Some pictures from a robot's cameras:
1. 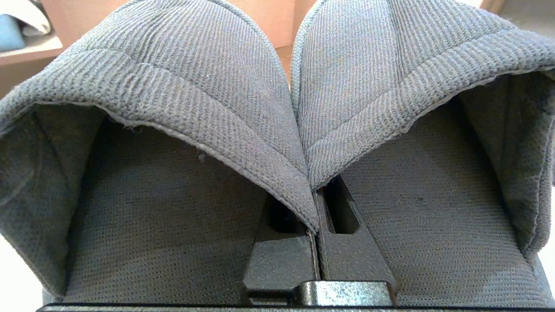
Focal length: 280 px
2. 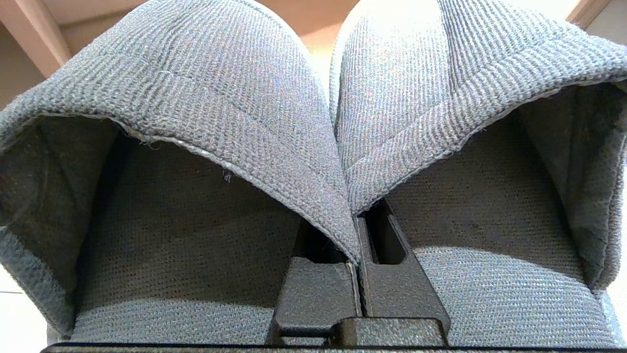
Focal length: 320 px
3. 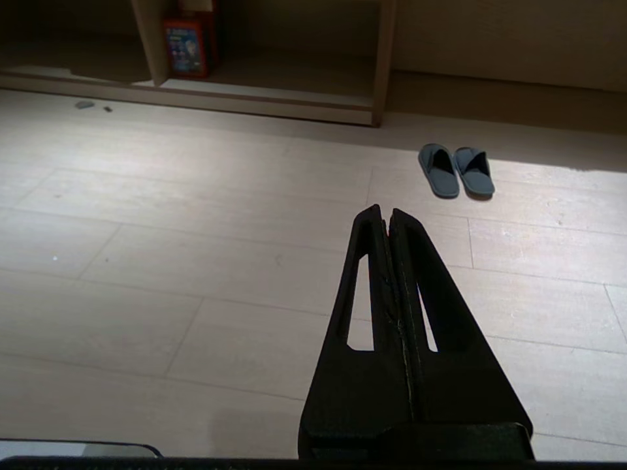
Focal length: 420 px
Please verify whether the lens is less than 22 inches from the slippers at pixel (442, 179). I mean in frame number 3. No.
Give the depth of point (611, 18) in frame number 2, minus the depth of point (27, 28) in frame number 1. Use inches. 7.5
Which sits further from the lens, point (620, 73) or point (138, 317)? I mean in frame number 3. point (620, 73)
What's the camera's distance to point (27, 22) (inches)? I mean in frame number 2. 21.8
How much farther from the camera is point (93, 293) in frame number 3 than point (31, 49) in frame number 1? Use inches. 12.3
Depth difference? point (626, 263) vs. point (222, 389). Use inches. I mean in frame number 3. 7.8
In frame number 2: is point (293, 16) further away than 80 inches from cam No.
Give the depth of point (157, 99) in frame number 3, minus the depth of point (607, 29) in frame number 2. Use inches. 29.3
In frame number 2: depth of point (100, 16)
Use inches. 40.5
